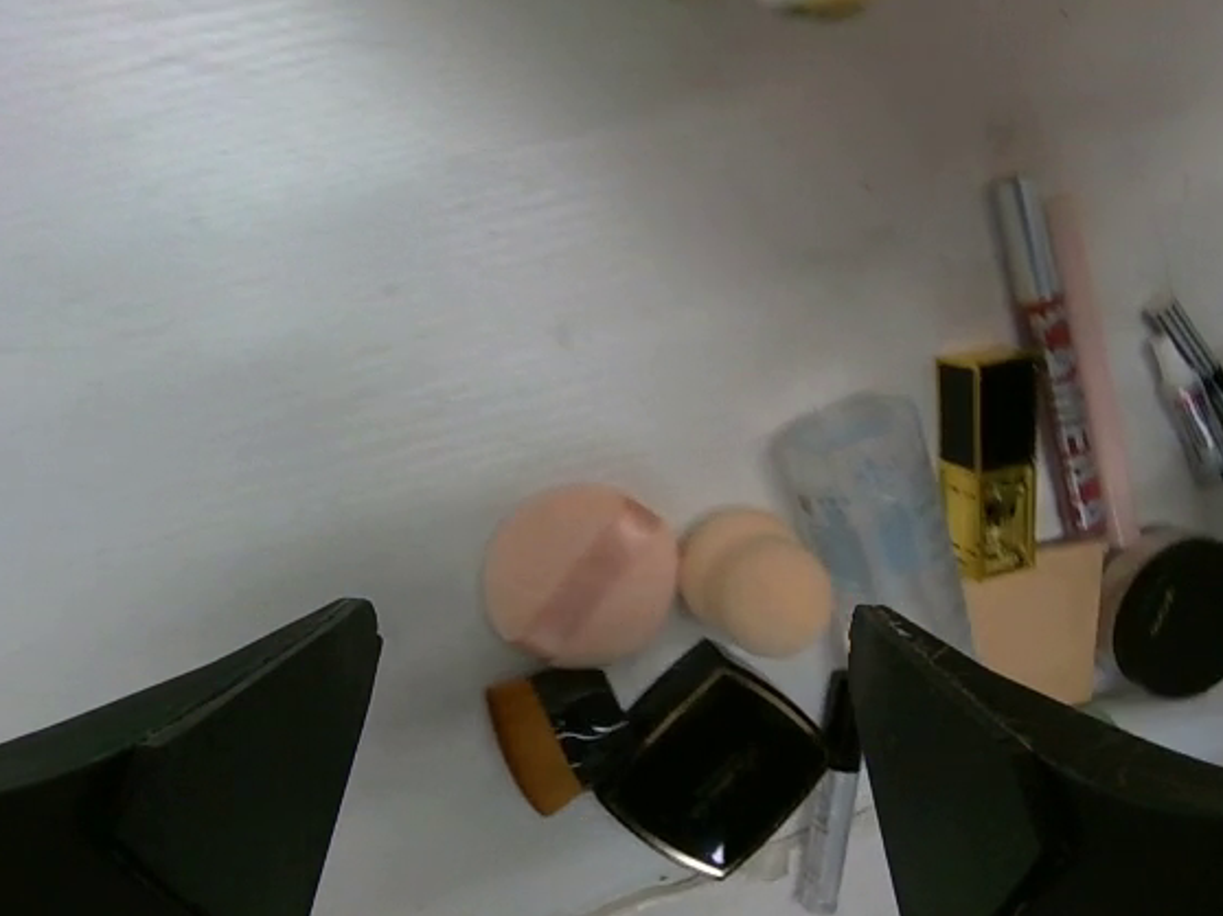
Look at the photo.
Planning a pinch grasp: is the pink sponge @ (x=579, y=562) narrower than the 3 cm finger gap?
no
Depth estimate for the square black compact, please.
28.0 cm, roughly.
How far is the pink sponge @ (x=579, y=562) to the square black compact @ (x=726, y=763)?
Roughly 8.4 cm.
